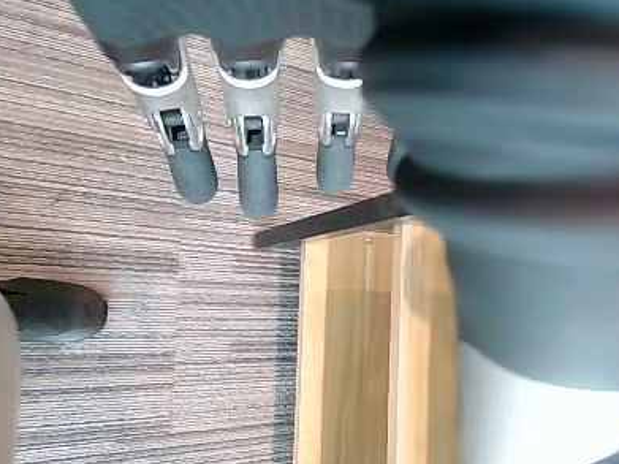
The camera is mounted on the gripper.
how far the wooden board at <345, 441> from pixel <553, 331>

21.2 inches.

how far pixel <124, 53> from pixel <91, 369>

20.0 inches.

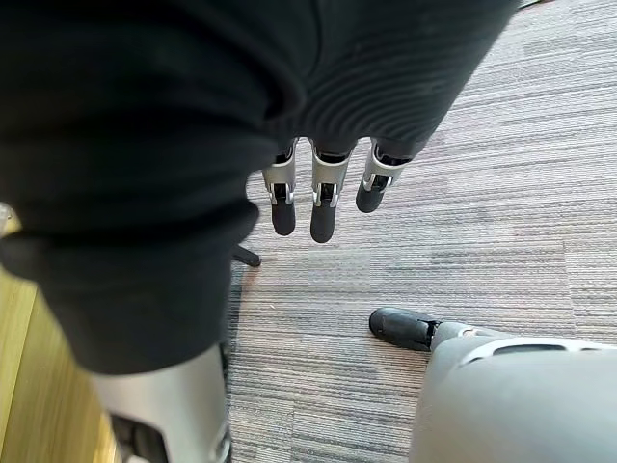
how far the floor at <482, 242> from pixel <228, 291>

22.4 inches.

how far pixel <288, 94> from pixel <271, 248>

24.0 inches.

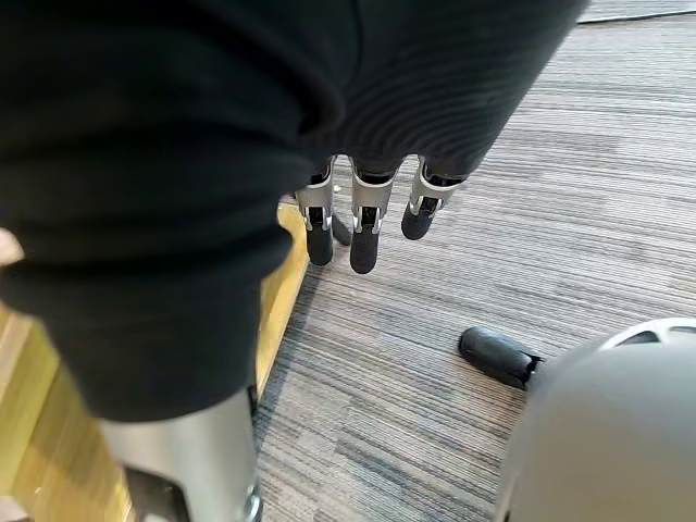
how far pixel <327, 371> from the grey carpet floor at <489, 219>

15.7 inches.

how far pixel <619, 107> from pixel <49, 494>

35.9 inches.

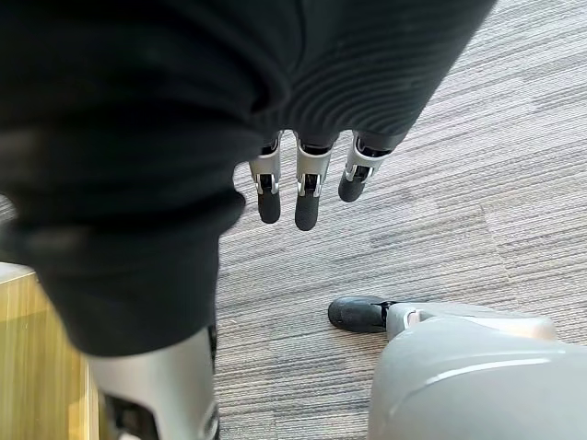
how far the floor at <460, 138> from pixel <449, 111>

2.5 inches.

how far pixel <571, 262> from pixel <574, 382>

19.0 inches.

